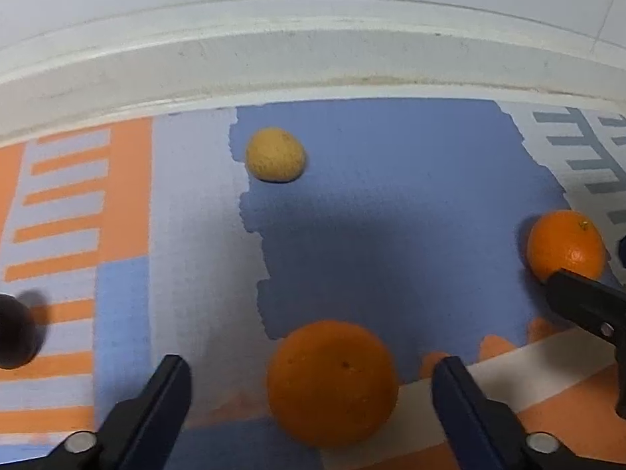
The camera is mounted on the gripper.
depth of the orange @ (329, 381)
I'd estimate 4.3 inches.

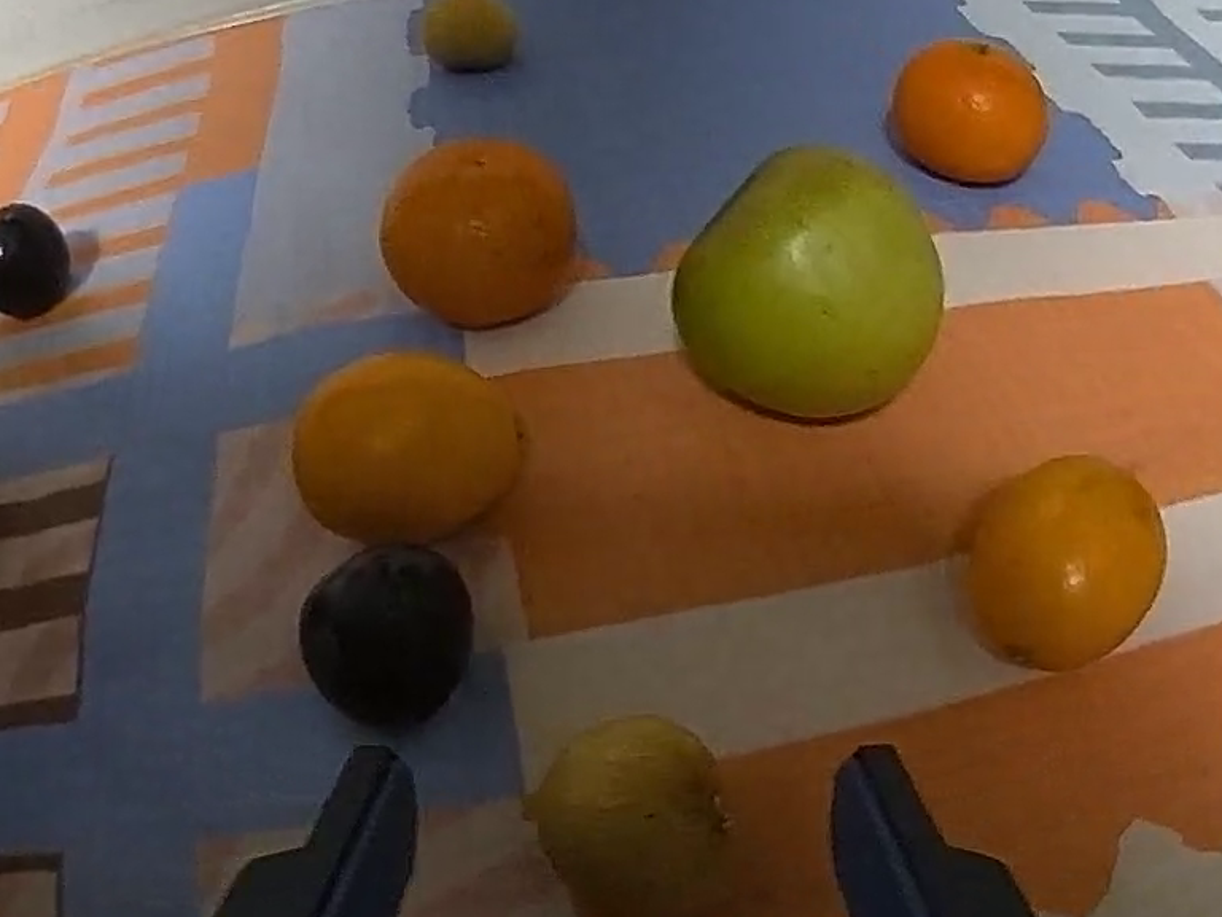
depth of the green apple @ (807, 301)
I'd estimate 6.1 inches.

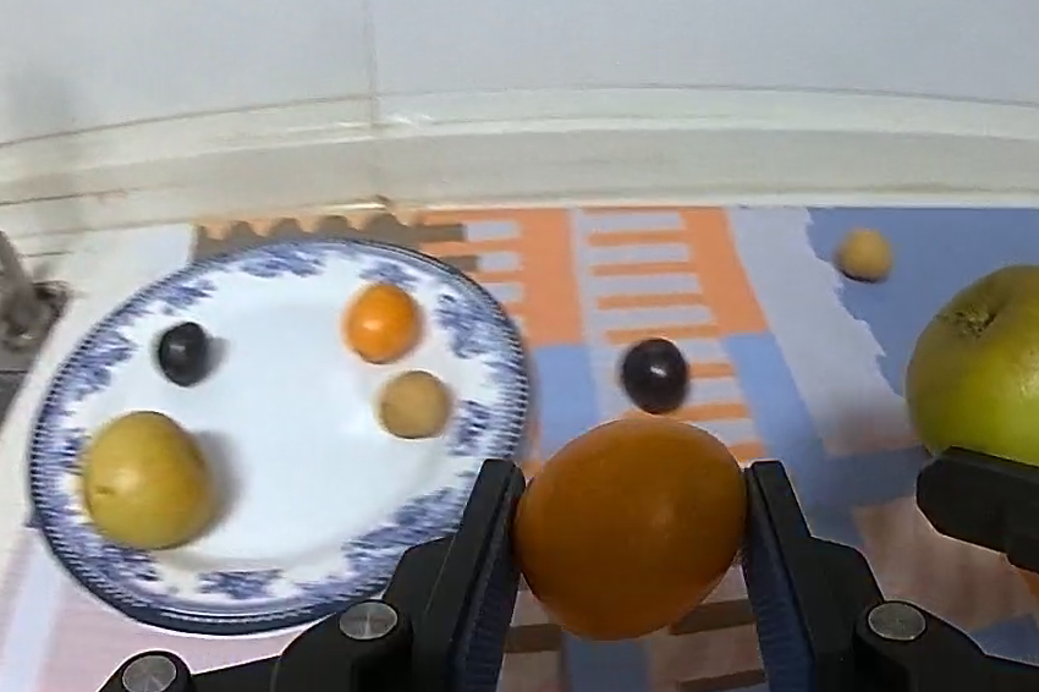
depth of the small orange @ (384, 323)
I'd estimate 11.9 inches.

